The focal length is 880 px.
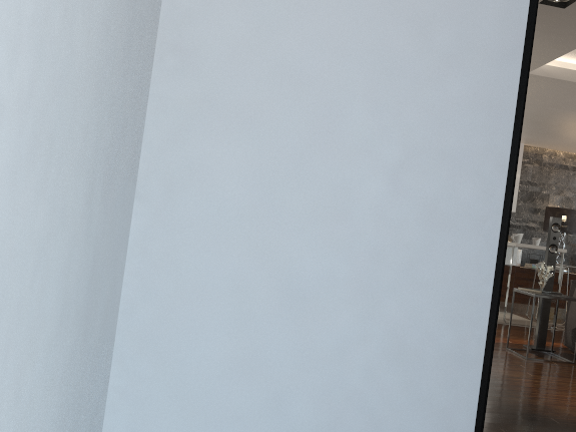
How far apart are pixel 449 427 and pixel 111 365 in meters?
0.71

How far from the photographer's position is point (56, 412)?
1.32 metres

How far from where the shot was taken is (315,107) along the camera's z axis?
188cm

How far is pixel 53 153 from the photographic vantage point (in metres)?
1.07

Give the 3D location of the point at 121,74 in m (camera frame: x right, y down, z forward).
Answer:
(-0.26, -0.22, 1.48)

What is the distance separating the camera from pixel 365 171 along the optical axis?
189 centimetres

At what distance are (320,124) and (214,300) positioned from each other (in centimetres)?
42

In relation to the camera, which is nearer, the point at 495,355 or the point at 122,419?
the point at 122,419

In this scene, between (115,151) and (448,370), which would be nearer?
(115,151)

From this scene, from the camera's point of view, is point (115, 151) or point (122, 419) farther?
point (122, 419)

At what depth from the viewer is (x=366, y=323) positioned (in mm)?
1887

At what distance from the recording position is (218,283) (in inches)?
73.7

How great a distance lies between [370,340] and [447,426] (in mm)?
258

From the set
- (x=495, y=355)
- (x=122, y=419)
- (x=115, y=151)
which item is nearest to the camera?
(x=115, y=151)

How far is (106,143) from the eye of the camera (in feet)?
4.68

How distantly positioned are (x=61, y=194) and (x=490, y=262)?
104cm

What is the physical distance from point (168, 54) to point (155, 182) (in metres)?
0.26

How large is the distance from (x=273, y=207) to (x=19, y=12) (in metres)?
1.06

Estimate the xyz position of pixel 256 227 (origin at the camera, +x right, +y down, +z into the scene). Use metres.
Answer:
(-0.06, 0.02, 1.88)

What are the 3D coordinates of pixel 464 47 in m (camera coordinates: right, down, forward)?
(0.38, -0.37, 1.90)

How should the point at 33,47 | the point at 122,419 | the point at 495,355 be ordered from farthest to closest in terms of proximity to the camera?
the point at 495,355 → the point at 122,419 → the point at 33,47

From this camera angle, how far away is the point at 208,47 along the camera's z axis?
1.87 meters

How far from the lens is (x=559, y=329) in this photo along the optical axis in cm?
1057
